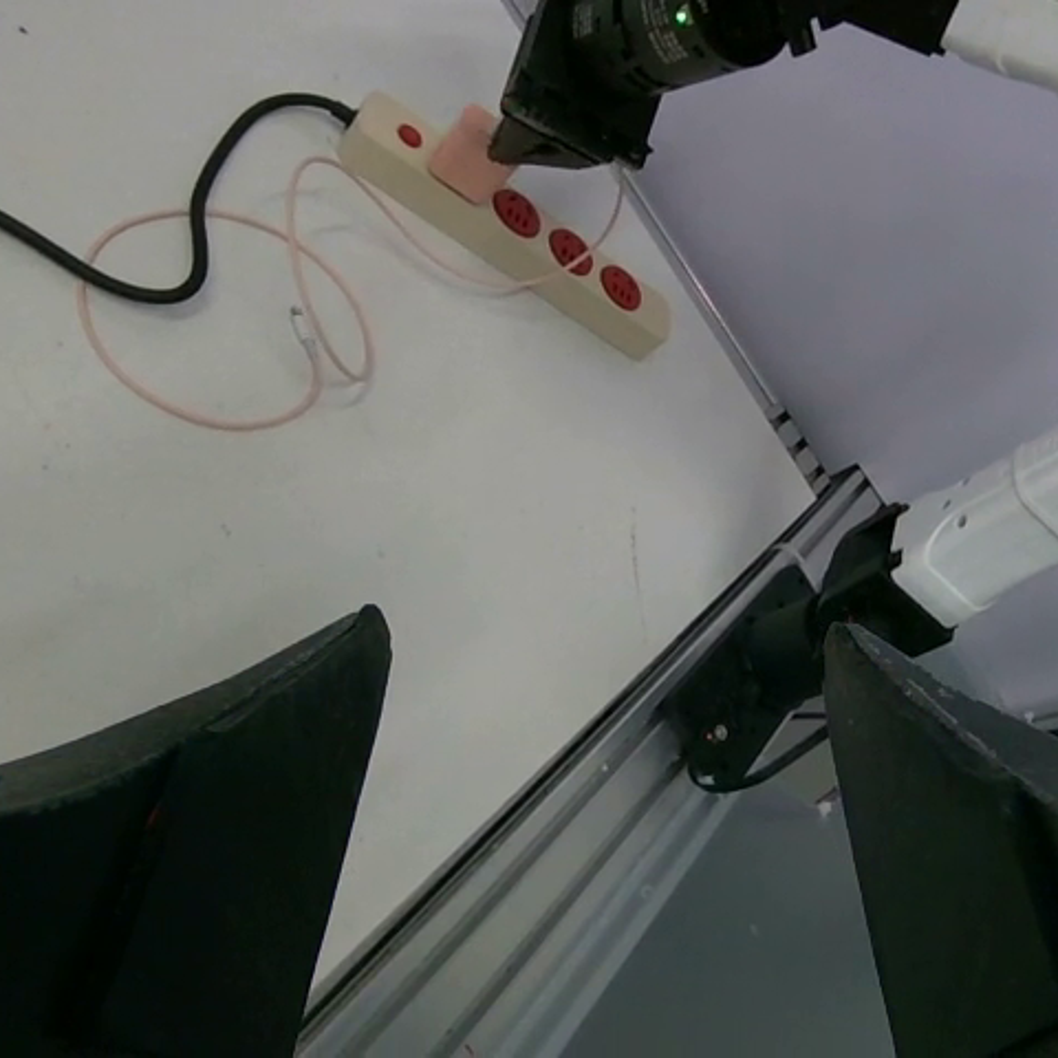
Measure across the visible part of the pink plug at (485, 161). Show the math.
Actual size: about 4.3 cm
Opposite edges: (446, 134), (508, 177)
Size in pixels = sqrt((508 - 446)^2 + (177 - 134)^2) = 75 px
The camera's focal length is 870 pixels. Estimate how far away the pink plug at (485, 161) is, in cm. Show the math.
Depth = focal length * actual size / size in pixels = 870 * 4.3 / 75 = 49.9 cm
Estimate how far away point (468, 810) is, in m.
0.41
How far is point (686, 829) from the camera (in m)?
0.49
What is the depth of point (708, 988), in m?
0.46
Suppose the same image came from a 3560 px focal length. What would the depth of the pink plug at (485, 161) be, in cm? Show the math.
Depth = focal length * actual size / size in pixels = 3560 * 4.3 / 75 = 204.1 cm
